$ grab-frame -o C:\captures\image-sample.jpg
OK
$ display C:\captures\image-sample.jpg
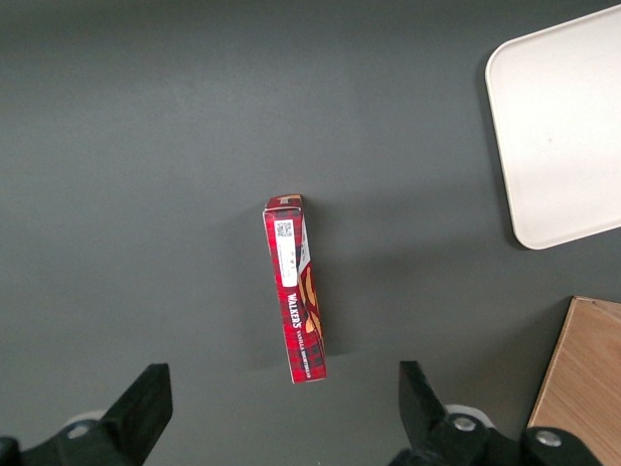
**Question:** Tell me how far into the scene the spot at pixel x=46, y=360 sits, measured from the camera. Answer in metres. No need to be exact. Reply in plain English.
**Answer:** The spot at pixel x=46, y=360 appears at a camera distance of 0.56 m.

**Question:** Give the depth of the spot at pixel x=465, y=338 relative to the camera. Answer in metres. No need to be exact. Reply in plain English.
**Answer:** The spot at pixel x=465, y=338 appears at a camera distance of 0.56 m.

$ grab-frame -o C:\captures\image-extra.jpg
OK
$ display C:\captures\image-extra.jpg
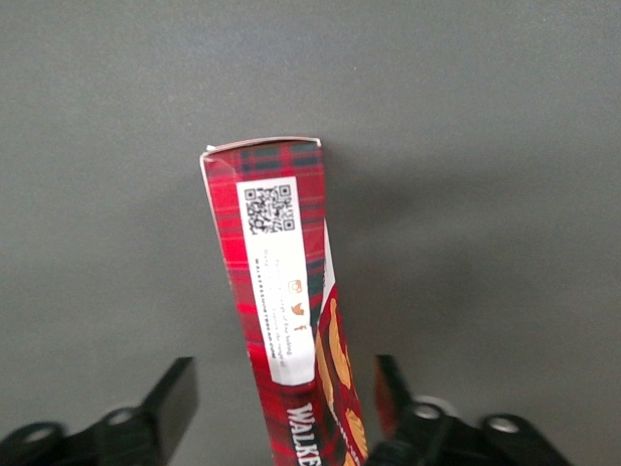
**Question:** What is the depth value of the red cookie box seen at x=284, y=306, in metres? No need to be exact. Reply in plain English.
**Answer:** In this image, the depth of the red cookie box seen at x=284, y=306 is roughly 0.13 m.

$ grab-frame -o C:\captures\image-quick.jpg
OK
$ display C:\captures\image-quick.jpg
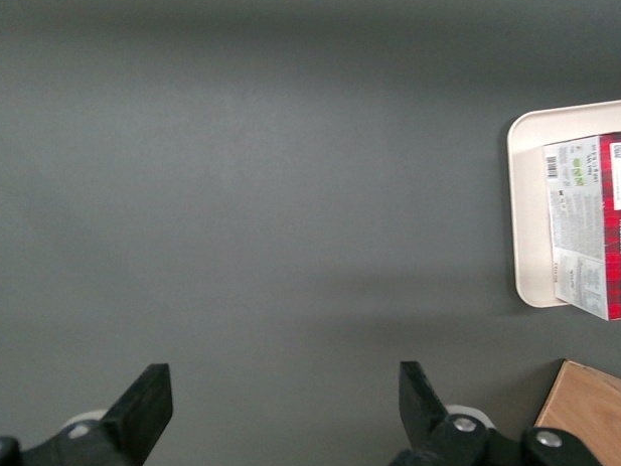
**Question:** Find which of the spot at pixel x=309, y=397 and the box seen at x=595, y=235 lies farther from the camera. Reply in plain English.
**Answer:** As for the spot at pixel x=309, y=397 and the box seen at x=595, y=235, the farther away is the spot at pixel x=309, y=397.

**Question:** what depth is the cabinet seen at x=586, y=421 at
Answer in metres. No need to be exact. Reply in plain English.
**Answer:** The depth at the cabinet seen at x=586, y=421 is 0.48 m.

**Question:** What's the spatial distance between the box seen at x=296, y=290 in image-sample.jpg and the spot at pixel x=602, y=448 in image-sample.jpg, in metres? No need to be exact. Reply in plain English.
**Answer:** Between the box seen at x=296, y=290 in image-sample.jpg and the spot at pixel x=602, y=448 in image-sample.jpg, the distance is 0.41 m.

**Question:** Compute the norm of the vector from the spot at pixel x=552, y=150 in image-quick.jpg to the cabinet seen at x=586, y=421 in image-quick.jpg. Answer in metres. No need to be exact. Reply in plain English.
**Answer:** Measured in 3D, the distance from the spot at pixel x=552, y=150 in image-quick.jpg to the cabinet seen at x=586, y=421 in image-quick.jpg is 0.35 m.

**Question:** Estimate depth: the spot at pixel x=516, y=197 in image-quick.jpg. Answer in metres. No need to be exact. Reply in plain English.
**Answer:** Measured from the camera, the spot at pixel x=516, y=197 in image-quick.jpg is 0.53 m away.

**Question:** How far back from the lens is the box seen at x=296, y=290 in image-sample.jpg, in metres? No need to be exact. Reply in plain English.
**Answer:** The estimated depth of the box seen at x=296, y=290 in image-sample.jpg from the camera is 0.43 m.

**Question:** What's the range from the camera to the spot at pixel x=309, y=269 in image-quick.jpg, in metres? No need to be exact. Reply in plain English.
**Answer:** The range from the camera to the spot at pixel x=309, y=269 in image-quick.jpg is 0.55 m.

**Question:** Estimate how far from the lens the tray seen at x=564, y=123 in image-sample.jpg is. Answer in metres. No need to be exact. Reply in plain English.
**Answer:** Relative to the camera, the tray seen at x=564, y=123 in image-sample.jpg sits at a depth of 0.49 m.

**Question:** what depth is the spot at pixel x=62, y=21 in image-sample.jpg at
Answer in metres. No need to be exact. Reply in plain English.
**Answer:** The estimated depth of the spot at pixel x=62, y=21 in image-sample.jpg from the camera is 0.46 m.

